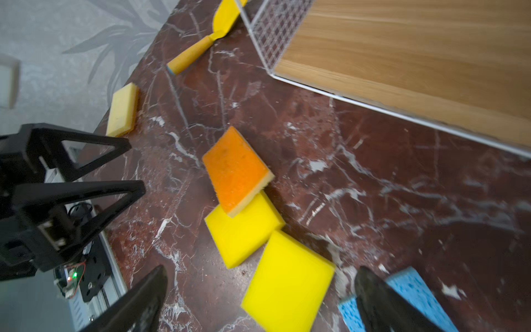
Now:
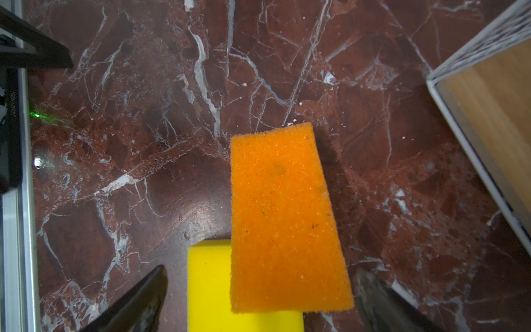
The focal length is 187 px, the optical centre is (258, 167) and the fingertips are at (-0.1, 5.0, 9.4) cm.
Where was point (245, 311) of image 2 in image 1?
[236, 212]
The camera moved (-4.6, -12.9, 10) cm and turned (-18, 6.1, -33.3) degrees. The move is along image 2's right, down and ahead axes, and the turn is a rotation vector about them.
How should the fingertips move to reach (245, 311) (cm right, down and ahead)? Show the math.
Same point in image 1: (236, 212)
Lens distortion: small
With the camera's turn undone = (236, 212) rotated by (18, -6.1, 33.3) degrees = (212, 131)
Disparity in y = 131 − 311 = -180 px
Pixels from centre = 131 − 167 = -36 px
Depth = (focal length × move down − pixels from centre × move ahead) ÷ disparity = (187 × (-12.9) − (-36) × 10) ÷ (-180) = (-2412.3 − (-360)) ÷ (-180) = -2052.3 ÷ (-180) = 11.4 cm
Right of the camera ≈ -0.8 cm
Down from the camera ≈ 8.3 cm
From the fingertips = (right, down, depth) − fingertips = (-0.8, 8.3, 11.4) − (-0.1, 5.0, 9.4) = (-0.7, 3.3, 2.0) cm
Would closing now pinch that exact spot? no
